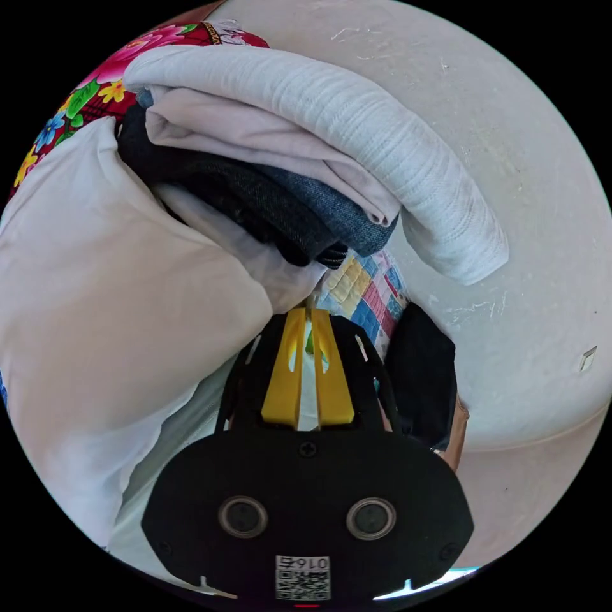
<question>Compare the depth of the spot at pixel (312, 442) and the spot at pixel (396, 371). Which is farther?
[A] the spot at pixel (396, 371)
[B] the spot at pixel (312, 442)</question>
<answer>[A]</answer>
<question>Tell me the distance between the camera and the spot at pixel (373, 289).
[A] 0.053 m
[B] 0.490 m
[C] 0.234 m
[D] 0.111 m</question>
<answer>[B]</answer>
<question>What depth does the camera see the spot at pixel (419, 297) at?
[A] 5.859 m
[B] 1.260 m
[C] 0.585 m
[D] 2.718 m</question>
<answer>[C]</answer>
<question>Range to the spot at pixel (425, 374)?
[A] 0.854 m
[B] 0.413 m</question>
<answer>[B]</answer>
<question>Depth ordering question: the spot at pixel (356, 261) in front of the spot at pixel (435, 323) relative to the camera?
[A] No
[B] Yes</question>
<answer>[B]</answer>
